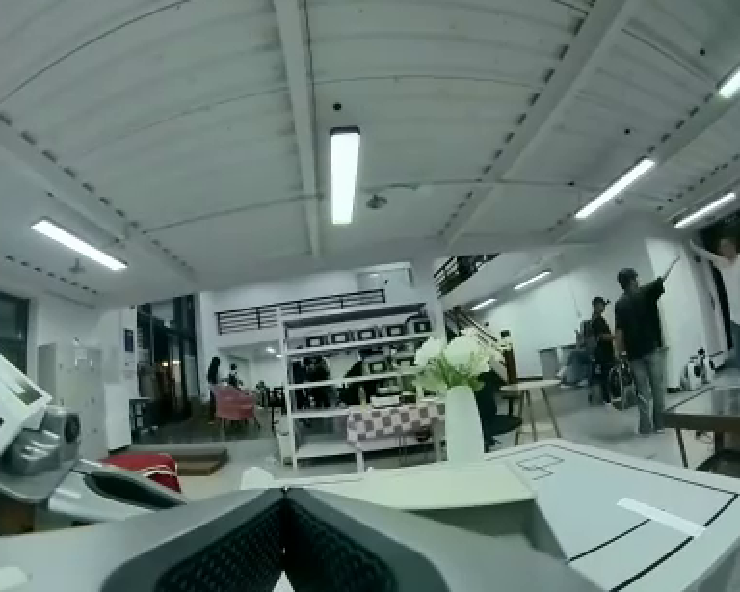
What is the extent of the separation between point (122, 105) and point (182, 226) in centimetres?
153.2

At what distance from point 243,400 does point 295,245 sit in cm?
254.9

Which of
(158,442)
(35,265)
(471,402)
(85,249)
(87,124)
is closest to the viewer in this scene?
(471,402)

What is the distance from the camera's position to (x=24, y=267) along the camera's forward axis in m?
1.990

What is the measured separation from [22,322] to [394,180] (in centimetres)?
485.4

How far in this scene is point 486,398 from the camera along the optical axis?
268.4 centimetres

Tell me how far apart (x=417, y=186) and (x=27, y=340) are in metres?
5.007

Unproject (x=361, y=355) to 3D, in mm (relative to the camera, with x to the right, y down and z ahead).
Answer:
(-93, 741, 3631)

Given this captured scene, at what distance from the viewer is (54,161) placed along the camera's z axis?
4.159ft

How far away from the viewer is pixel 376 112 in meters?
2.056

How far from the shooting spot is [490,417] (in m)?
2.581

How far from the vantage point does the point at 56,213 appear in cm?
167.0

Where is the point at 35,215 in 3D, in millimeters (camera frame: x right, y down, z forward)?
(-2900, -930, 1542)

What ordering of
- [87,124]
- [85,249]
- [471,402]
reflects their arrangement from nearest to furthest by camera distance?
[471,402], [87,124], [85,249]

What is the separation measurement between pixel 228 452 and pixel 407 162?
4.177m

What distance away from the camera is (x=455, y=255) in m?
4.306

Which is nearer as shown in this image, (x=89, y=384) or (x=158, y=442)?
(x=89, y=384)

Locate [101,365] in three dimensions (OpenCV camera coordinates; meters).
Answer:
(-3.587, 0.838, 2.763)

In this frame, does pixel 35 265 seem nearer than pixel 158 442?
Yes

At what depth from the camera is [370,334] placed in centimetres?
355.5

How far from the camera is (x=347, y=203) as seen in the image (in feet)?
8.071

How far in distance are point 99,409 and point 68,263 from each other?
6.615 ft

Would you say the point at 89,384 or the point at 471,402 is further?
the point at 89,384
